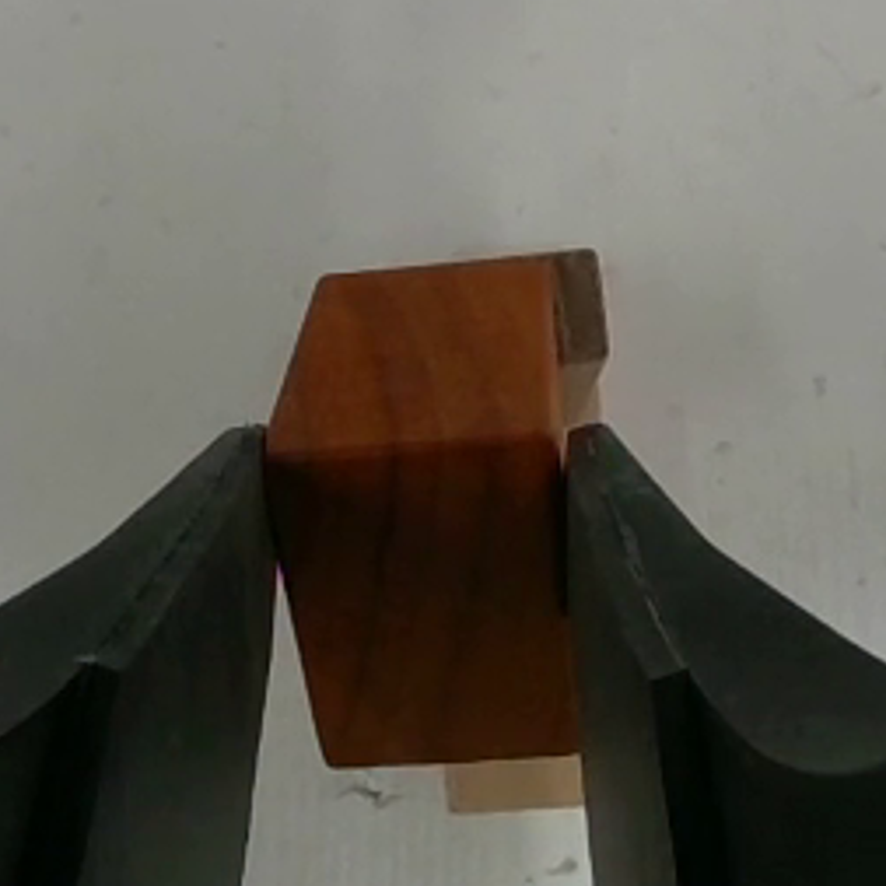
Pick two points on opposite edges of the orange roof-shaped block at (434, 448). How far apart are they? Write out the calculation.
Real span: about 5.7 cm
Edges: (434, 267), (434, 765)
Apparent span = 765 - 267 = 498 px
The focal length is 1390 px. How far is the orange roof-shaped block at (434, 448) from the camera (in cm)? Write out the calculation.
Depth = focal length * real span / apparent span = 1390 * 5.7 / 498 = 15.9 cm
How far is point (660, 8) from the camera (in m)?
0.263
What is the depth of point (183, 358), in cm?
24.7
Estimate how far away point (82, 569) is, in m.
0.103
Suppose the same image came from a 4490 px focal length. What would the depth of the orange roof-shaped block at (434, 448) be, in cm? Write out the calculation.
Depth = focal length * real span / apparent span = 4490 * 5.7 / 498 = 51.4 cm
